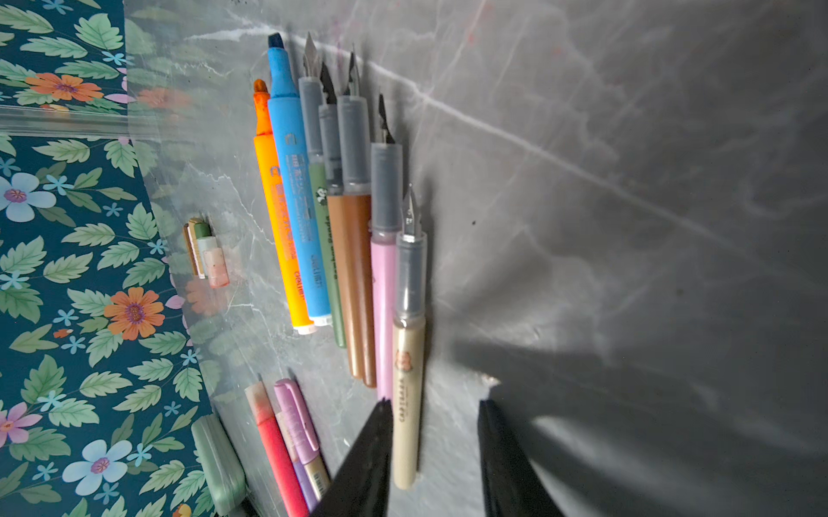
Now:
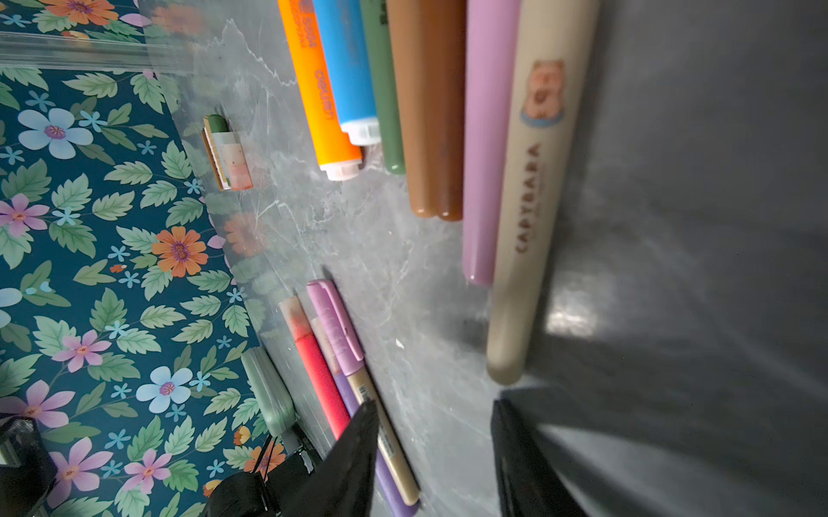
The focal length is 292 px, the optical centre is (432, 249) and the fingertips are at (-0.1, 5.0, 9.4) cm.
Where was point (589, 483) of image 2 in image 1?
out of view
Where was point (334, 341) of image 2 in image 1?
[295, 434]
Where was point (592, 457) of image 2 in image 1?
out of view
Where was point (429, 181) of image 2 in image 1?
[359, 364]
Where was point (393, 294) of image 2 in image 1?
[342, 407]
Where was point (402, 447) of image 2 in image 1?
out of view
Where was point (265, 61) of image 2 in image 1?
[255, 218]
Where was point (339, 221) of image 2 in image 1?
[304, 343]
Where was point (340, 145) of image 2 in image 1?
[307, 318]
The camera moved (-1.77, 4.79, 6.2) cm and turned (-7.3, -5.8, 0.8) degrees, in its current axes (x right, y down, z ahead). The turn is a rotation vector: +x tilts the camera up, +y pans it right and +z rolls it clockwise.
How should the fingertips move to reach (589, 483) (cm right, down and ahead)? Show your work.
Match in image 1: out of view, so can't triangulate
Depth by eye: about 7.8 cm
Right of the camera: about 4.2 cm
Down from the camera: about 5.9 cm
Offset = (right, down, depth) - fingertips = (4.2, 5.9, 7.8) - (-0.1, 5.0, 9.4) = (4.3, 0.9, -1.6) cm
Between the fingers? maybe
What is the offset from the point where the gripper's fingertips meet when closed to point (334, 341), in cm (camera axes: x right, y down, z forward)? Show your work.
Match in image 1: (295, 434)
Lens distortion: small, but non-square pixels can throw off triangulation
Depth by eye: about 17.4 cm
Right of the camera: about -5.9 cm
Down from the camera: about 5.2 cm
Offset = (right, down, depth) - fingertips = (-5.9, 5.2, 17.4) - (-0.1, 5.0, 9.4) = (-5.8, 0.2, 8.0) cm
Between the fingers? no
